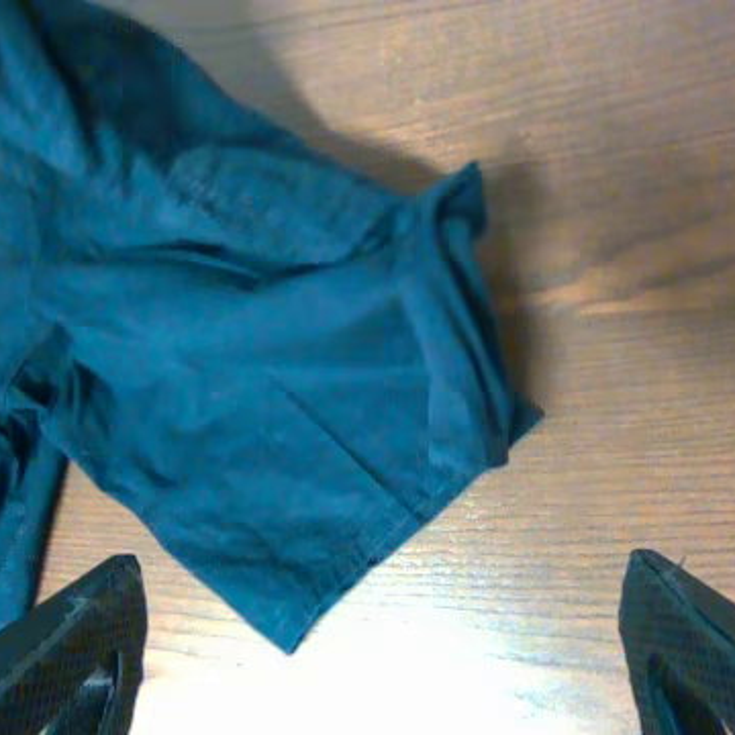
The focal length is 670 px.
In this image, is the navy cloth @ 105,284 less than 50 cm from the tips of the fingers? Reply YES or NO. YES
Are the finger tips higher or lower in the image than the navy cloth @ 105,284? lower
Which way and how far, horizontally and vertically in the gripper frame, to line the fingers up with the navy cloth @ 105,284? 15.5 cm left, 4.2 cm down
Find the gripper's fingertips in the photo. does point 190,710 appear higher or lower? lower
